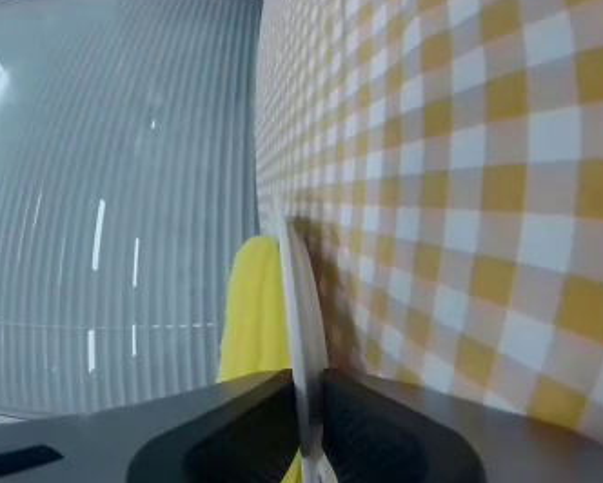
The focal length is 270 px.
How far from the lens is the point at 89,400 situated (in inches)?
13.68

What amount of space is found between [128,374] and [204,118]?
0.496 meters

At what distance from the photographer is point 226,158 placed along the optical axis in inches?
20.41

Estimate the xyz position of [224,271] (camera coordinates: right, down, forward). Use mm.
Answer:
(-135, 53, 470)

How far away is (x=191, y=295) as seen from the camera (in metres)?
0.444

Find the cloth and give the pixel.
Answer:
(602,135)

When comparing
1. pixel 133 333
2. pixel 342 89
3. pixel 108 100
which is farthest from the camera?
pixel 108 100

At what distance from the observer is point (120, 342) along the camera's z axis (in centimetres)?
39.0

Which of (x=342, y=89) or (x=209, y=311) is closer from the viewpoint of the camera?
(x=342, y=89)

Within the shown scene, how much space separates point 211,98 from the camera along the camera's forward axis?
537 mm

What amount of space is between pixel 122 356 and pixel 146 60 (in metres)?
0.612

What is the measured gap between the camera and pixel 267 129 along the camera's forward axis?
327mm

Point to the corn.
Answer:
(253,302)

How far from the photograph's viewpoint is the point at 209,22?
22.98 inches

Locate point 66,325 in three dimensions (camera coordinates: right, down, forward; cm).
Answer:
(-38.7, 14.0, 36.4)

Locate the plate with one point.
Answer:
(295, 316)

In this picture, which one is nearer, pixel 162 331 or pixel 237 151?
pixel 162 331

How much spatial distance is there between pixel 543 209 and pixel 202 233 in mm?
486

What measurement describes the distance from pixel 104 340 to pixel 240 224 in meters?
0.308

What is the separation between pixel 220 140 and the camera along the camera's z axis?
0.523m
